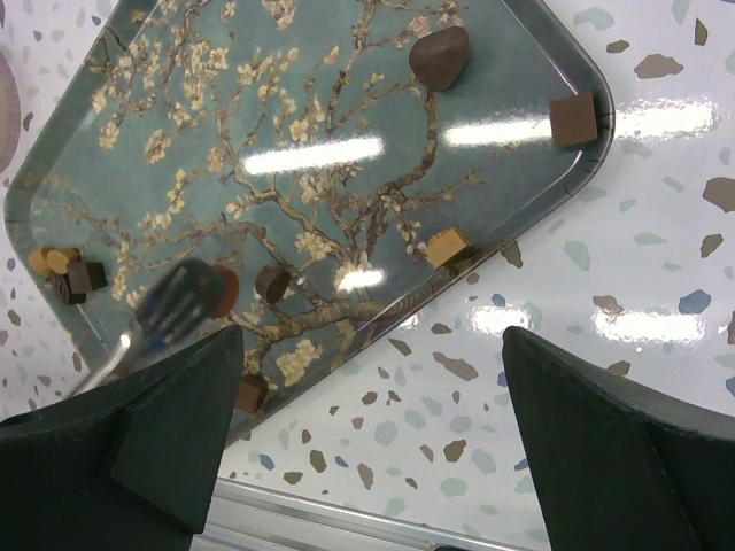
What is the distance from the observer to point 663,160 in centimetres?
23.3

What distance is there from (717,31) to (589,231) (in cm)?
10.9

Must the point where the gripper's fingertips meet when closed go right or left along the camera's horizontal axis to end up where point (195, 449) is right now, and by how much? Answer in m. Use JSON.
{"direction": "left", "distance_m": 0.043}

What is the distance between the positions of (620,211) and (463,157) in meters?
0.091

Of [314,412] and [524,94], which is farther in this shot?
[314,412]

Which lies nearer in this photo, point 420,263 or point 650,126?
point 650,126

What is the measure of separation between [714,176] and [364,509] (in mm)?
310

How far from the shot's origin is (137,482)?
8.4 centimetres

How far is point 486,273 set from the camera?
277mm

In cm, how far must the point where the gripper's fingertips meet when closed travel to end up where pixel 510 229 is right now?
14.0

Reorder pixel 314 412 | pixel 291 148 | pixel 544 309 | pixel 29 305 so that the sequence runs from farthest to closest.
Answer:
pixel 29 305 > pixel 314 412 > pixel 291 148 > pixel 544 309

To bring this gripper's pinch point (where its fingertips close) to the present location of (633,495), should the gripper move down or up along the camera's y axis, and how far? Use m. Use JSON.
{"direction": "down", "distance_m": 0.017}

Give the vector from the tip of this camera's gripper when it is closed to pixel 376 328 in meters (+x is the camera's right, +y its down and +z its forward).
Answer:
(0.001, 0.013, 0.149)

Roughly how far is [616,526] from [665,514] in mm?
15

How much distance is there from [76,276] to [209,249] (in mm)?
139

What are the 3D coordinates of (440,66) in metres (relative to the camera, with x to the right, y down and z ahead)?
(0.034, -0.115, 0.238)

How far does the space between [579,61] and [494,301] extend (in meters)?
0.137

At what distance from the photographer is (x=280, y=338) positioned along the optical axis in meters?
0.336

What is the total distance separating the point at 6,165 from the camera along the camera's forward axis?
432 mm

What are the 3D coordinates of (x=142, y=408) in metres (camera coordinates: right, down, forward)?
(-0.045, 0.024, 0.086)

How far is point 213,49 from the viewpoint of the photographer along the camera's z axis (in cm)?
31.6

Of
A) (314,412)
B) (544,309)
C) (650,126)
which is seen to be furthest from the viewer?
(314,412)

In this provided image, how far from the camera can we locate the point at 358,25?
275mm

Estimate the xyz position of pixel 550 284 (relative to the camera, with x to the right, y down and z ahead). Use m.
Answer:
(0.102, 0.001, 0.264)

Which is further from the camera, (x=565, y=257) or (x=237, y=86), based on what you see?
(x=237, y=86)

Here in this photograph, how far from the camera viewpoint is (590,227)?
0.823 ft

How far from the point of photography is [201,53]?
0.320m
